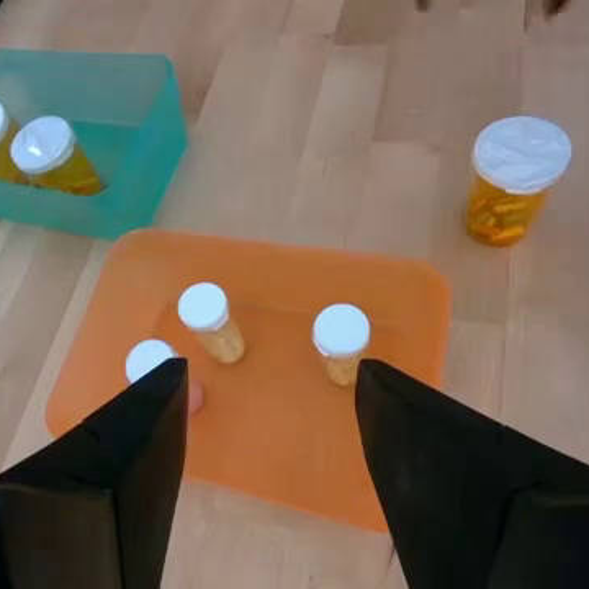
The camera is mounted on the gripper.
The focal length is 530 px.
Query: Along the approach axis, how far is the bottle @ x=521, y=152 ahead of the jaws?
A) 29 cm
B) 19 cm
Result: B) 19 cm
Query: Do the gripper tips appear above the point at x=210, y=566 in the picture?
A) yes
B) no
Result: A) yes
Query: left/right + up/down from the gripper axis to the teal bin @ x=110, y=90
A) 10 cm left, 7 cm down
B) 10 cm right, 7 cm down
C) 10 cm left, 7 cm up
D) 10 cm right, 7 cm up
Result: C) 10 cm left, 7 cm up
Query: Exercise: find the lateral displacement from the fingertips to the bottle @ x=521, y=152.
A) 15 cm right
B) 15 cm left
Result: A) 15 cm right
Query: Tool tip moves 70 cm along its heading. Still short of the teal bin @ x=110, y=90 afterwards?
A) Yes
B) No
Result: B) No
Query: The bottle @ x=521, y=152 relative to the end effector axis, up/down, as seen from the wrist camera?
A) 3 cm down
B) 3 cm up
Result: B) 3 cm up
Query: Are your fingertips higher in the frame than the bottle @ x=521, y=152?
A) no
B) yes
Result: A) no
